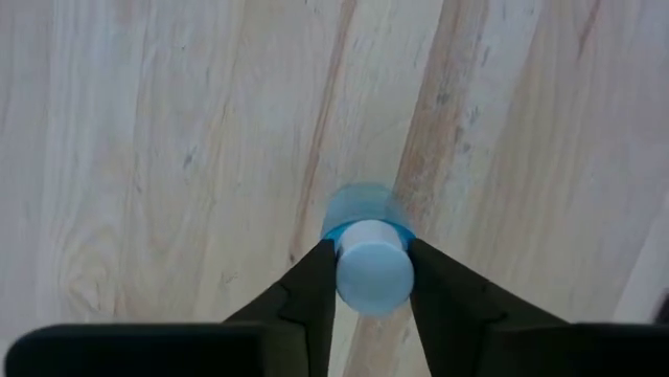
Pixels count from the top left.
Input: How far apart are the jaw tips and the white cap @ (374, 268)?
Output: approximately 1.4 cm
